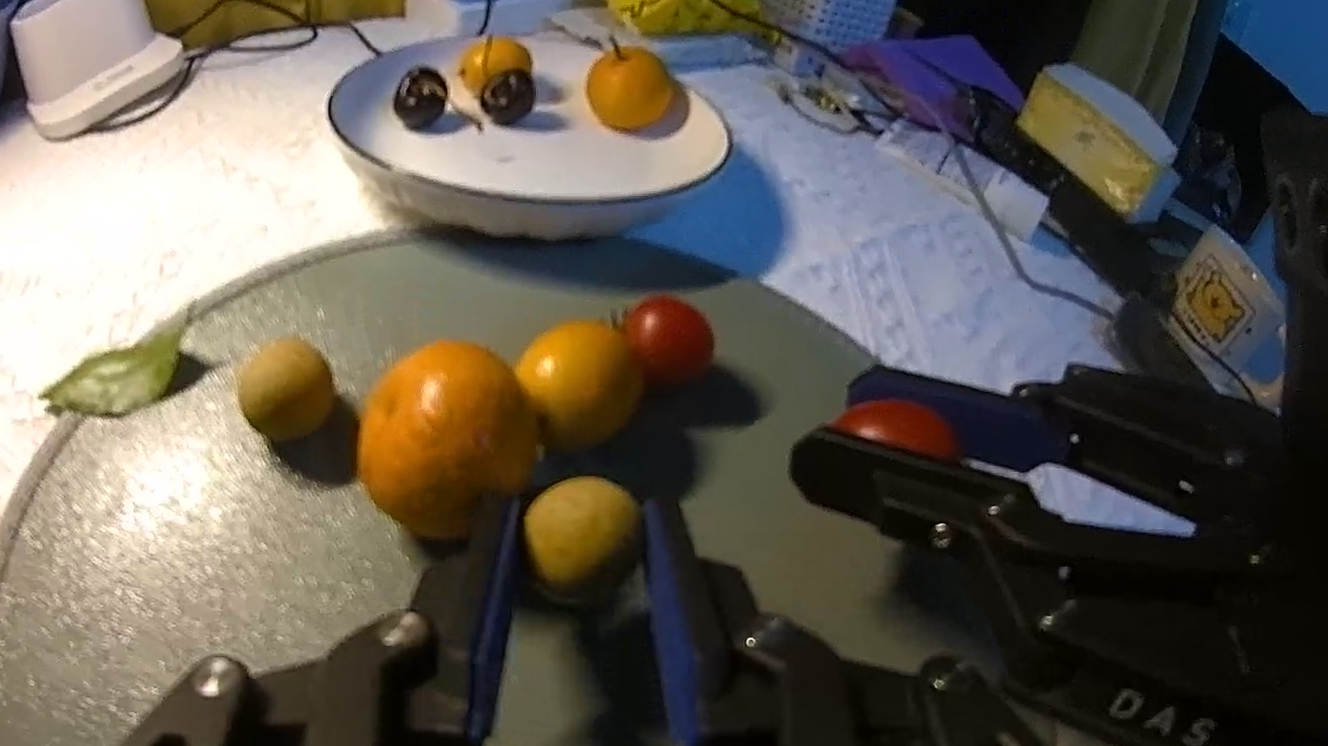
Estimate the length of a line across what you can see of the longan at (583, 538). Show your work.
Real size: about 2.6 cm
Endpoints: (583, 476), (583, 609)
Size in the image = 609 - 476 = 133 px
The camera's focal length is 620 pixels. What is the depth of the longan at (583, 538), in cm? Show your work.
Depth = focal length * real size / size in the image = 620 * 2.6 / 133 = 12.1 cm
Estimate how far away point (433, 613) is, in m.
0.086
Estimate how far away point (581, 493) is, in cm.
11.6
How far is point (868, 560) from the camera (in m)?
0.158
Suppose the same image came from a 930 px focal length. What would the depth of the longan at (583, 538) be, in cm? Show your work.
Depth = focal length * real size / size in the image = 930 * 2.6 / 133 = 18.2 cm
